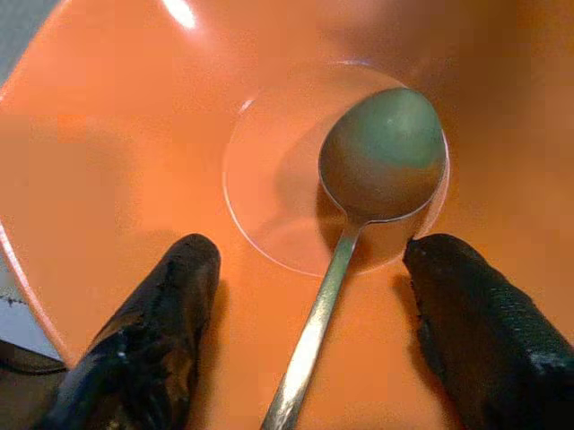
<question>So how far away from us is the slim metal spoon near (381,152) in this picture? Answer in a sentence.</question>
<answer>Relative to the camera, the slim metal spoon near (381,152) sits at a depth of 0.117 m.</answer>
<question>Say the depth of the point at (247,417). Answer in a sentence.</question>
<answer>The z-distance from the camera to the point at (247,417) is 0.087 m.</answer>
<question>Relative to the camera, is the point at (369,113) farther off than the point at (186,341)? Write 1 for yes and 0 for no.</question>
<answer>1</answer>
<question>How far does the camera sit from the point at (438,209)? Answer in a sentence.</question>
<answer>The point at (438,209) sits 0.126 m from the camera.</answer>
<question>Do you think the point at (371,184) or the point at (369,387) is closer to the camera? Answer in a sentence.</question>
<answer>The point at (371,184) and the point at (369,387) differ in depth, and the closer of them is the point at (369,387).</answer>
